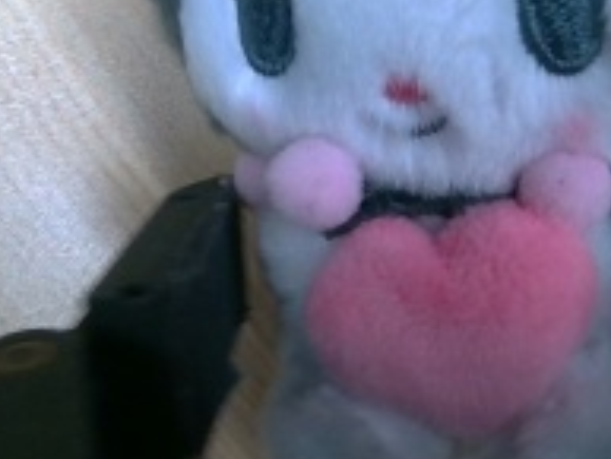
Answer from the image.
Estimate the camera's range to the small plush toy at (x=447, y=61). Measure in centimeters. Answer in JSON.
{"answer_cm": 6.4}

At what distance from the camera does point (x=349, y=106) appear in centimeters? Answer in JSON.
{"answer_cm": 6.8}

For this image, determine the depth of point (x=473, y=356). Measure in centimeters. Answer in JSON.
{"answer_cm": 6.7}

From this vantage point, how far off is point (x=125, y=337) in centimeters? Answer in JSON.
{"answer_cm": 6.9}

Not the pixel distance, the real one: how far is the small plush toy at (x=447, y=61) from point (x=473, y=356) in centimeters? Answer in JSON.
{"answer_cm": 2.9}

